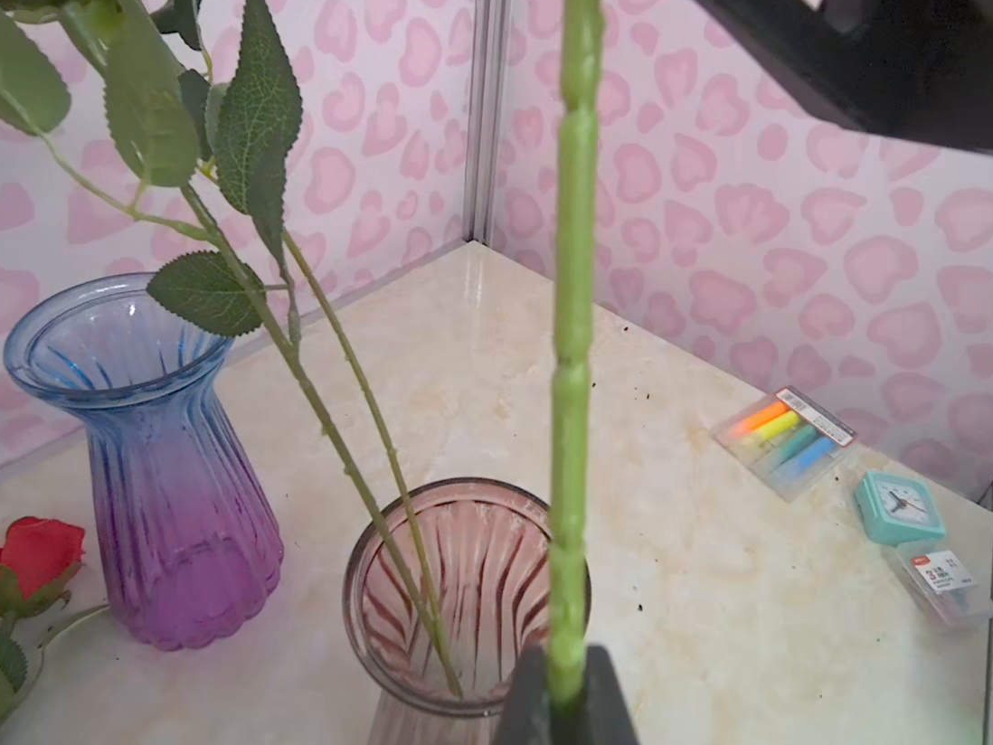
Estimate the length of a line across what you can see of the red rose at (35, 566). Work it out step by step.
Physical size ≈ 5.7 cm
Edge pixels: (22, 518), (46, 607)
Apparent size = √((46 - 22)² + (607 - 518)²) = 92 px
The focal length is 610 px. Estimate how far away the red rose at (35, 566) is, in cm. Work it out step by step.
Distance from the camera = focal length · physical size / apparent size = 610 · 5.7 / 92 = 37.8 cm
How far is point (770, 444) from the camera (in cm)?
63.6
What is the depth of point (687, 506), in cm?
56.5
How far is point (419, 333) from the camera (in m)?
0.705
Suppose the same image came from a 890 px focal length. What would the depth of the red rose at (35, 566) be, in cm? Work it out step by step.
Distance from the camera = focal length · physical size / apparent size = 890 · 5.7 / 92 = 55.1 cm
